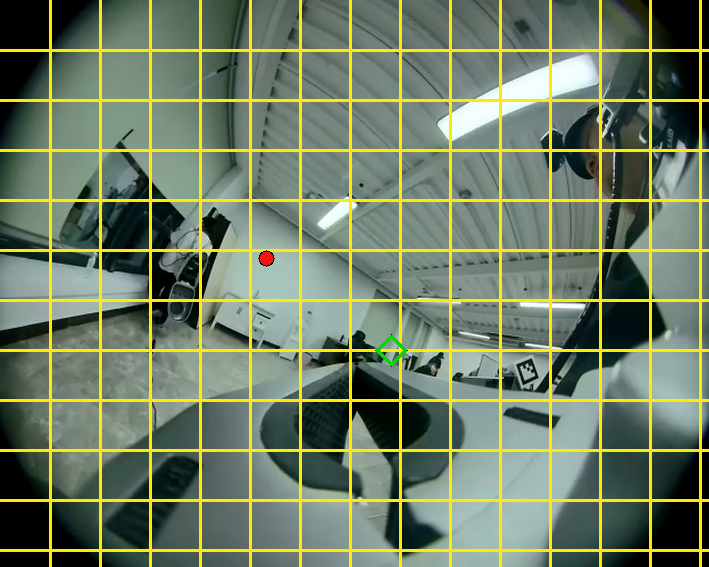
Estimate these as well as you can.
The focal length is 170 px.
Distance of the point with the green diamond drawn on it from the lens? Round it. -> 548 centimeters
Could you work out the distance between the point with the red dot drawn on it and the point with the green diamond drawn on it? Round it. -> 477 centimeters
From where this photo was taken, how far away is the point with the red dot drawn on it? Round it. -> 355 centimeters
